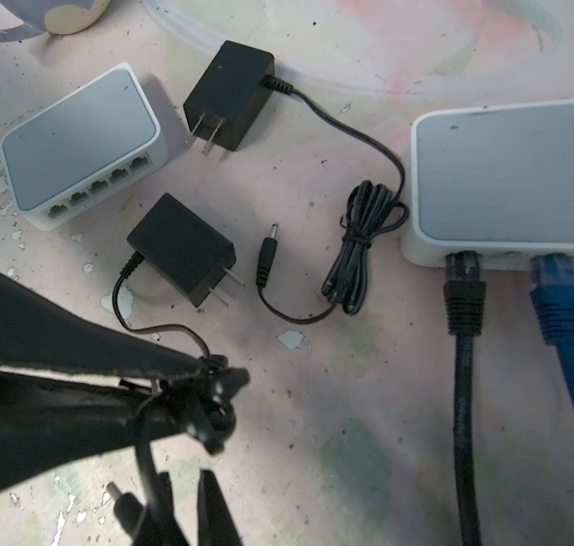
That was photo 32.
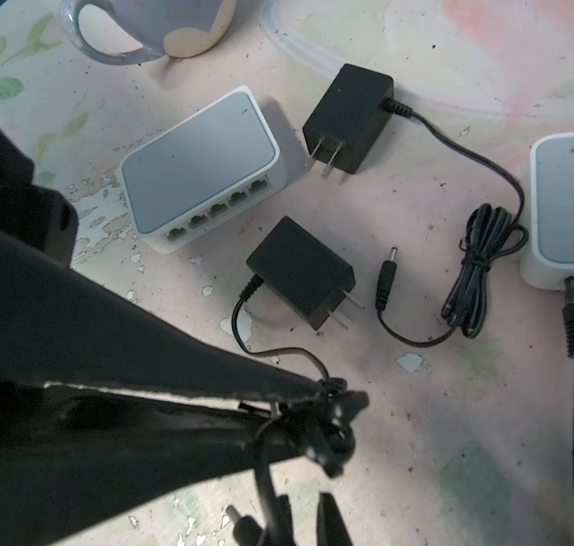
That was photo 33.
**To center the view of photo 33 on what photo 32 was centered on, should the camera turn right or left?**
Right.

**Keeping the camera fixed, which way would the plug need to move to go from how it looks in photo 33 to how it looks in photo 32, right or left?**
Left.

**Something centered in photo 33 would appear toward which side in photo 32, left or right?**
Left.

